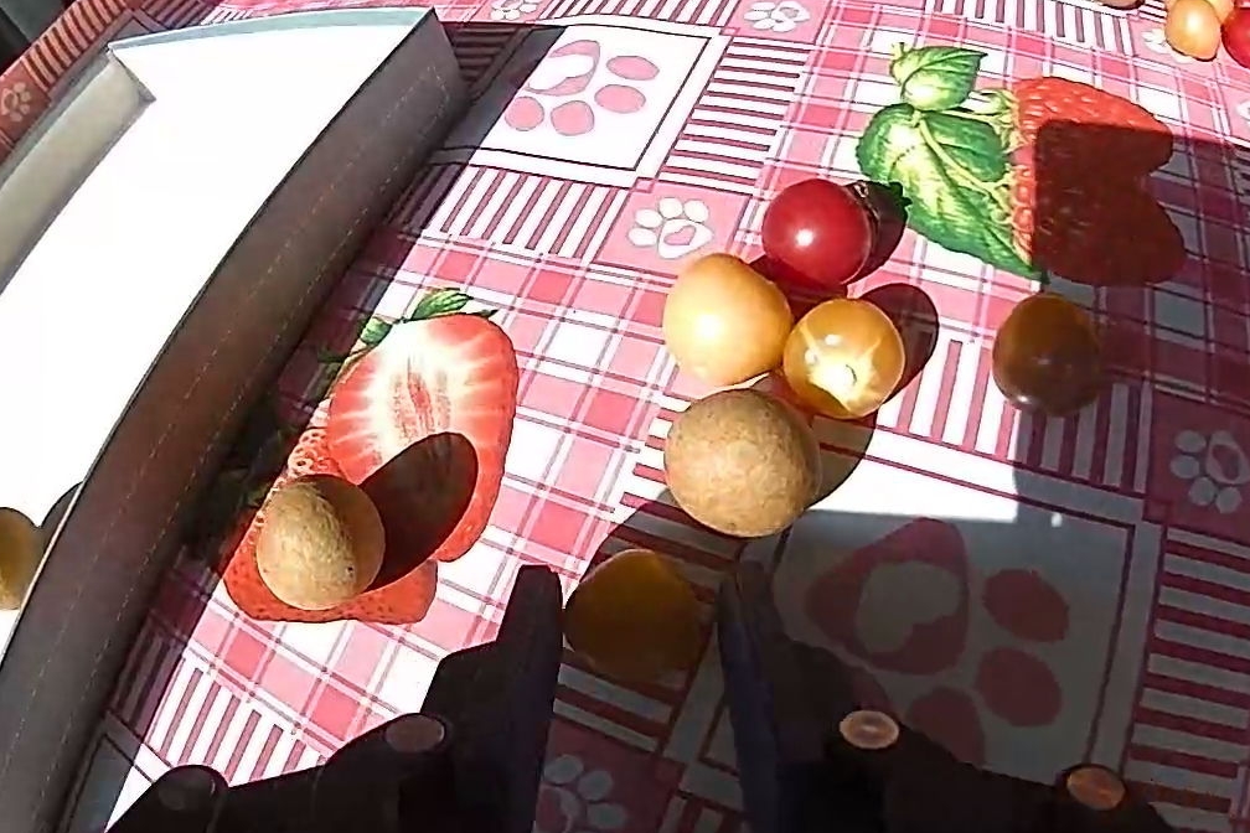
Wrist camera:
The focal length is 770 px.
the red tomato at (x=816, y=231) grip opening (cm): 2.2
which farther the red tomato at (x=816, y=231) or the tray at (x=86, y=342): tray
